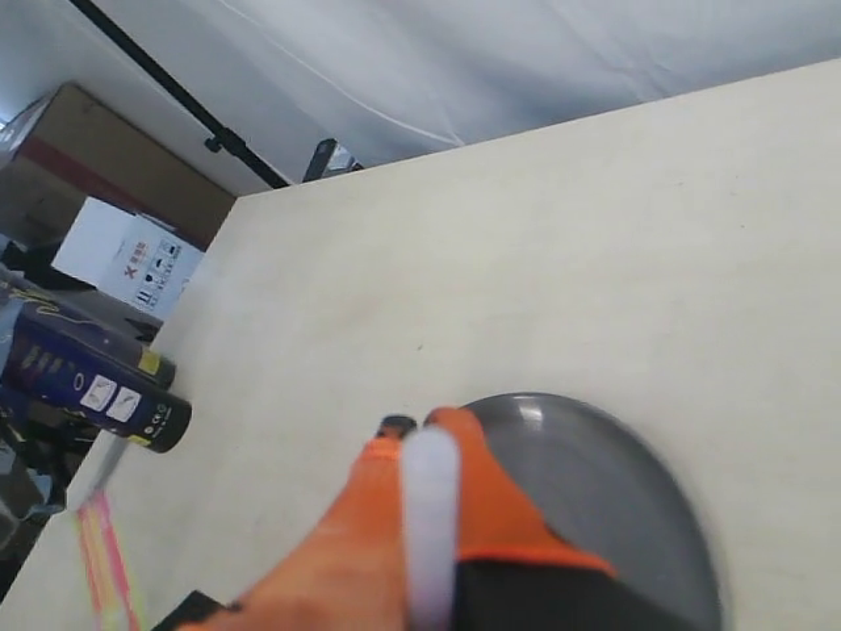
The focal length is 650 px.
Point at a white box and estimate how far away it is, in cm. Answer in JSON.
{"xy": [125, 250], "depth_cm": 155.4}
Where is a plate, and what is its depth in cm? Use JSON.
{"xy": [618, 500], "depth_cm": 36.9}
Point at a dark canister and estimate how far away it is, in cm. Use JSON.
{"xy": [92, 381], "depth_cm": 64.7}
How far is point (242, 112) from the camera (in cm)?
125.1
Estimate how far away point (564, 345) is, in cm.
45.9
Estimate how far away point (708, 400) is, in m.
0.38
